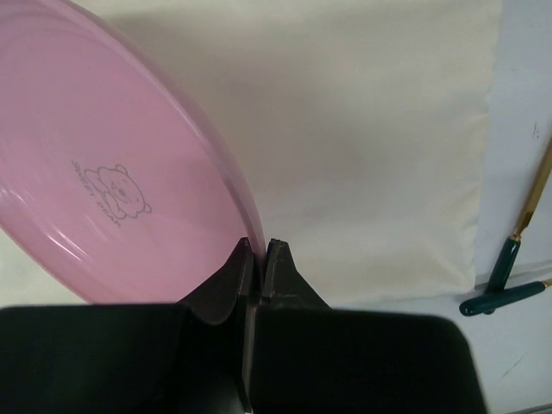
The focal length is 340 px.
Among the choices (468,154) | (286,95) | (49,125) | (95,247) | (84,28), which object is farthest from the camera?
(468,154)

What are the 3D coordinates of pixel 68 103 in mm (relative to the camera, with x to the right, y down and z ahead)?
(-89, -45, 143)

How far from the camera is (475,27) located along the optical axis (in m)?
0.250

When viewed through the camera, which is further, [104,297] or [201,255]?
[104,297]

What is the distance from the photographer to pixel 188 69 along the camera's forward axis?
230 millimetres

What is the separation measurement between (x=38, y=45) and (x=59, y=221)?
0.096 m

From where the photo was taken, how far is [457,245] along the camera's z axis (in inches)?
12.08

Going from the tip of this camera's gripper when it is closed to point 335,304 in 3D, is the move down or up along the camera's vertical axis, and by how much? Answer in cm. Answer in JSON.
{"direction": "down", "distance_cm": 6.9}

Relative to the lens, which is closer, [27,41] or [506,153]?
[27,41]

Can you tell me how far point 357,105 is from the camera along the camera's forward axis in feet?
0.835

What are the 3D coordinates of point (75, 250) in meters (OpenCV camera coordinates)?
(-0.117, 0.023, 0.195)

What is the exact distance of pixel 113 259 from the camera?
19.0 cm

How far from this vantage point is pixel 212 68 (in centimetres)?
23.2

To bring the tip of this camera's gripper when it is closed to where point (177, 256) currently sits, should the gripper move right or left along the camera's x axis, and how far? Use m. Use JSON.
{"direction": "left", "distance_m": 0.044}

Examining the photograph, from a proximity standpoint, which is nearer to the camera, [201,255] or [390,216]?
[201,255]

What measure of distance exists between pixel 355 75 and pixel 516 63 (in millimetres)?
133

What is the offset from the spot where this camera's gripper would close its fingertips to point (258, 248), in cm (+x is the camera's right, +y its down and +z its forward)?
(-0.1, -0.2, -1.9)

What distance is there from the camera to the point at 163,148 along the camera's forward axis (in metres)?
0.139

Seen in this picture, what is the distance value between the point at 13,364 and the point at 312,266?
0.268 metres

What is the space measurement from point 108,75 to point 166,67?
107 millimetres

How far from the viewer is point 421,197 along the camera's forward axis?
287mm

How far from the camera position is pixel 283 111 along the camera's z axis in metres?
0.247

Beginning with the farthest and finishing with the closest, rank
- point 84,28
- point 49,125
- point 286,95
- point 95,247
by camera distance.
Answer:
point 286,95, point 95,247, point 49,125, point 84,28

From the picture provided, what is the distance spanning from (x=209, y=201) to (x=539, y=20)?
29.0 centimetres

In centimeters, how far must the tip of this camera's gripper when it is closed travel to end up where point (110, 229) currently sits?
8.8

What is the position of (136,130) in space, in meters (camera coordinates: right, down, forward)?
(-0.057, -0.033, 0.139)

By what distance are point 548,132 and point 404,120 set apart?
134 mm
